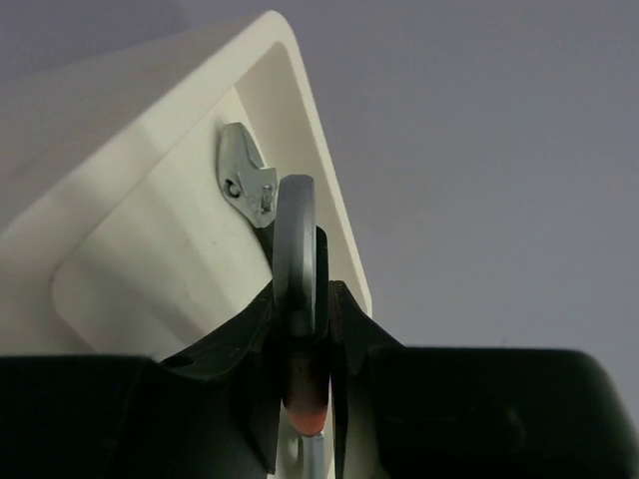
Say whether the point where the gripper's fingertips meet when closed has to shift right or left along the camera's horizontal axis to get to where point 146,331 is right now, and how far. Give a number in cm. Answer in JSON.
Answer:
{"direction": "left", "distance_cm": 5.6}

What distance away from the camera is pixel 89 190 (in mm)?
95

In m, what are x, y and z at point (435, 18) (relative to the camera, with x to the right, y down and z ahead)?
(0.066, -0.132, 0.224)

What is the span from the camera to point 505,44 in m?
0.229

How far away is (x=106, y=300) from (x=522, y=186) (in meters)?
0.291

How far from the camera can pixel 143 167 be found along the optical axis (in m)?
0.111

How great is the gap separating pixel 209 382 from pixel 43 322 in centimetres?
6.3

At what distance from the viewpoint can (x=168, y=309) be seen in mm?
148

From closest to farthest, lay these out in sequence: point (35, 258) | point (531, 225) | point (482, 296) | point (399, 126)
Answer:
point (35, 258) → point (399, 126) → point (531, 225) → point (482, 296)

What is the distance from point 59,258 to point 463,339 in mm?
451

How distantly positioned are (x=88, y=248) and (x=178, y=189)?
0.050 meters

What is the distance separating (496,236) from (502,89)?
0.134m

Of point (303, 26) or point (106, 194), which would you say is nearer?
point (106, 194)

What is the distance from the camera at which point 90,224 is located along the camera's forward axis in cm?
9.5

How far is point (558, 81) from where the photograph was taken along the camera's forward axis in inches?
9.44

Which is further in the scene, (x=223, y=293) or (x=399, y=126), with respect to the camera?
(x=399, y=126)

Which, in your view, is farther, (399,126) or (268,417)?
(399,126)

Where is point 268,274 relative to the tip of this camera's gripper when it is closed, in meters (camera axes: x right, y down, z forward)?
(-0.026, 0.002, 0.082)

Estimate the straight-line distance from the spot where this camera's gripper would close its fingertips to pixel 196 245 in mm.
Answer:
54

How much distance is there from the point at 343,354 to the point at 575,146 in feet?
0.894

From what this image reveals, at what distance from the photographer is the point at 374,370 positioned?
33mm

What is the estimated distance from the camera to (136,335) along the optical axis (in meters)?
0.132

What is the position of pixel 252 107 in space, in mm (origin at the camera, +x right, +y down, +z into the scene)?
(-40, -79, 222)

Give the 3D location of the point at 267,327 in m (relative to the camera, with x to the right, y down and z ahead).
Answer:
(-0.014, 0.020, 0.096)

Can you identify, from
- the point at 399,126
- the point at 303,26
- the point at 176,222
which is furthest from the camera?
the point at 399,126

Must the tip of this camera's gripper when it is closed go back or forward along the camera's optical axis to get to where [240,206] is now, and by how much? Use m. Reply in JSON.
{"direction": "forward", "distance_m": 0.048}

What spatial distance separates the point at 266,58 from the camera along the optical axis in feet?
0.666
